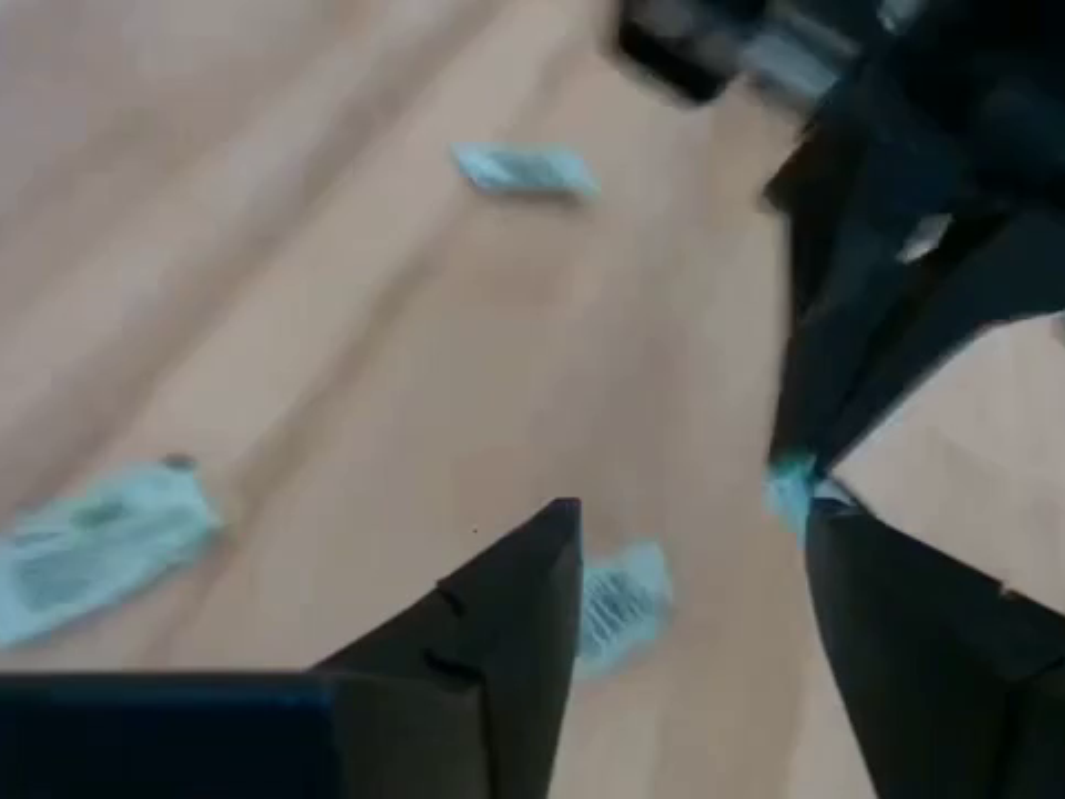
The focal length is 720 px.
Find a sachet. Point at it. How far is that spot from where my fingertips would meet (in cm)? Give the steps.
Where the fingertips would meet: at (691, 525), depth ≈ 10.9 cm
Sachet: at (624, 600), depth ≈ 23.8 cm
Forward = object depth - fingertip depth = 23.8 - 10.9 = 12.9 cm
Right of the fingertips ≈ -0.9 cm
Down from the fingertips ≈ 4.7 cm
Straight-line distance = sqrt(forward^2 + right^2 + down^2) = sqrt(12.9^2 + (-0.9)^2 + 4.7^2) = 13.8 cm
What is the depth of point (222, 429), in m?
0.220
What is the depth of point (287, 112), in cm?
29.1
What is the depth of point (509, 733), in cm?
6.6
